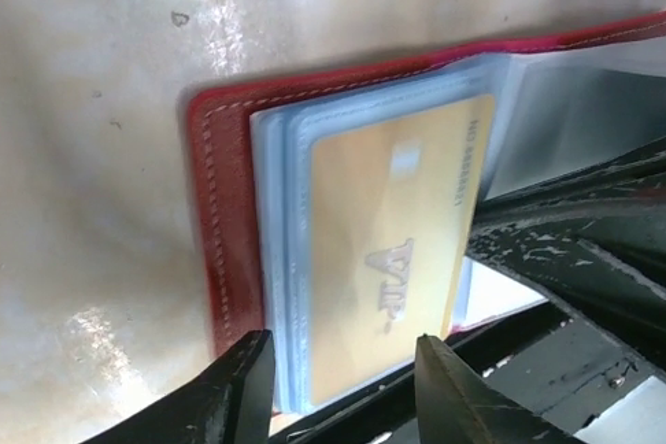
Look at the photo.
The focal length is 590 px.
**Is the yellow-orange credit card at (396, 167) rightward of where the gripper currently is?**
yes

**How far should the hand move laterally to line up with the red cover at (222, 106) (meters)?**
0.024 left

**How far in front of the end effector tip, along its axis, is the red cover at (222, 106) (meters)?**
0.022

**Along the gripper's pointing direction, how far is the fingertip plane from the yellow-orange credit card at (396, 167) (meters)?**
0.030

